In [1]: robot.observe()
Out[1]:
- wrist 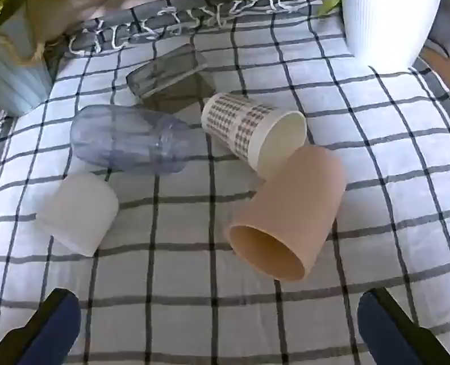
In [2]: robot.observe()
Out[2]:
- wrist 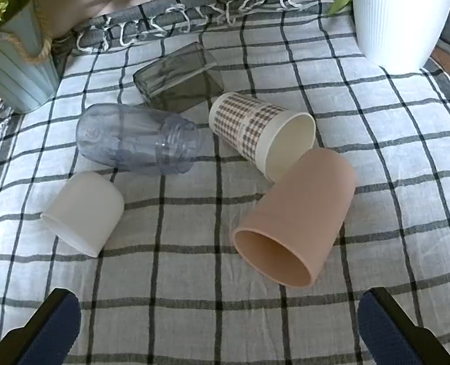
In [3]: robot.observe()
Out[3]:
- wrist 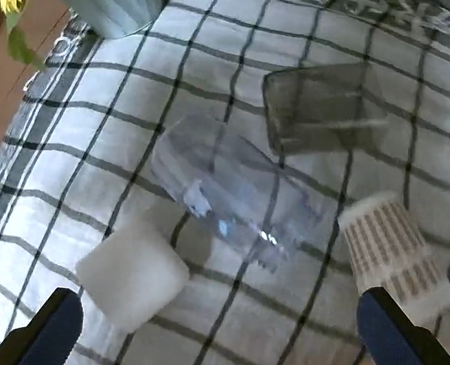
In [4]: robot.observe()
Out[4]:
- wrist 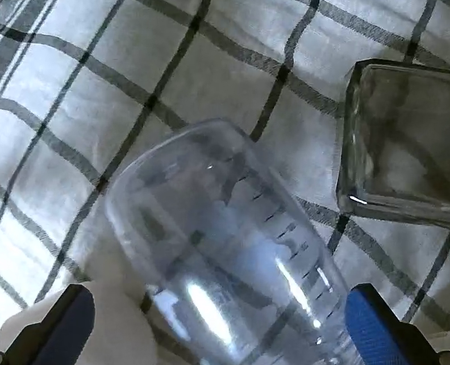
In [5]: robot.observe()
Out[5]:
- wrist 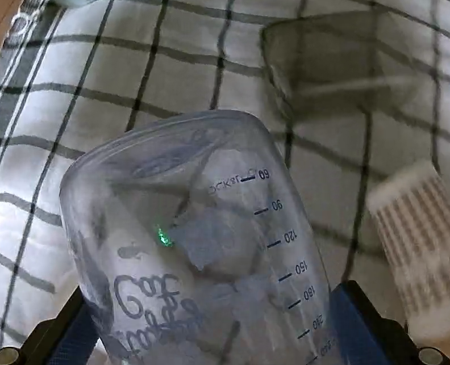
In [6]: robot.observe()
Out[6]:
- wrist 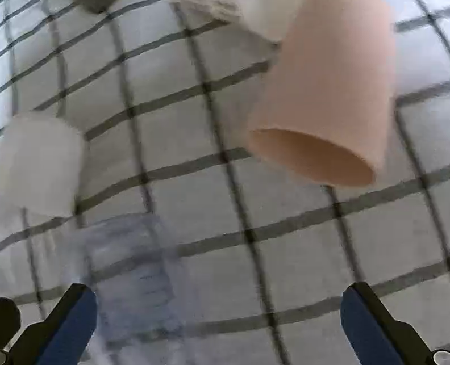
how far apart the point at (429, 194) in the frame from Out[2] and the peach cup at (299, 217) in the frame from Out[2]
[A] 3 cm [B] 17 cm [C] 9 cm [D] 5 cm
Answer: B
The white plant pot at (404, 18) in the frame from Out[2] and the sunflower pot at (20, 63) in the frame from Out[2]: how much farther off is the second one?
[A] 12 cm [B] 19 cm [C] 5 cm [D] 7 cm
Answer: D
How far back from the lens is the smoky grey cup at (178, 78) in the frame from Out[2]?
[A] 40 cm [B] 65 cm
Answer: A
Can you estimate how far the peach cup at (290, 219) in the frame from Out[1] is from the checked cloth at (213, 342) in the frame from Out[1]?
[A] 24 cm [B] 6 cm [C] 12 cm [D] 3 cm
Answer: C
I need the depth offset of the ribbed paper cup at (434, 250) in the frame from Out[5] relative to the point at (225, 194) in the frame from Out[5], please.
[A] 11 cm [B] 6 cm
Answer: B
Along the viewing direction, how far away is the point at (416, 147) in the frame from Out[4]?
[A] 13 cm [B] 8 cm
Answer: A
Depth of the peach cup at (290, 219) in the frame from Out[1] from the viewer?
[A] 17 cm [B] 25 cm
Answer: B
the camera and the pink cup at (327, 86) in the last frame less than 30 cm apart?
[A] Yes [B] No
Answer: A
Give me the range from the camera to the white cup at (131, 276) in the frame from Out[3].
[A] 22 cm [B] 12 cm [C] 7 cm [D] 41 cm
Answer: A
